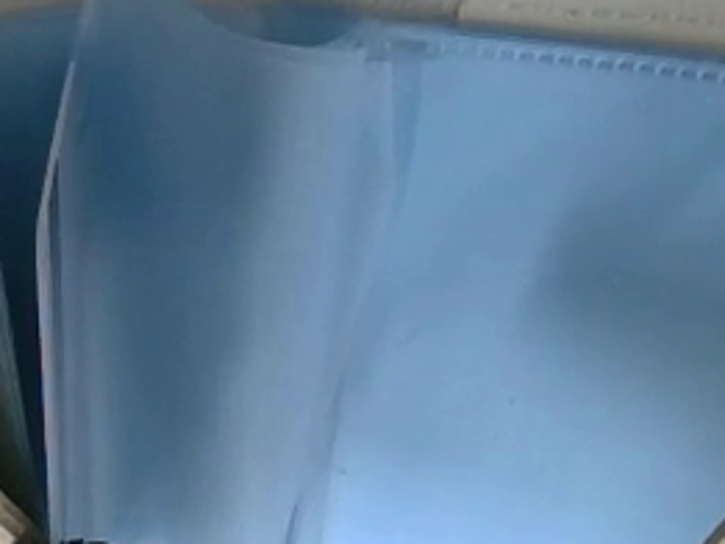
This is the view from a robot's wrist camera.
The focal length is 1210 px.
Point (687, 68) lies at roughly 14 centimetres from the camera.
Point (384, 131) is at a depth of 15 centimetres.
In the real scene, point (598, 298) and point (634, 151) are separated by 2 centimetres, point to point.
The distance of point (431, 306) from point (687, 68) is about 4 centimetres.
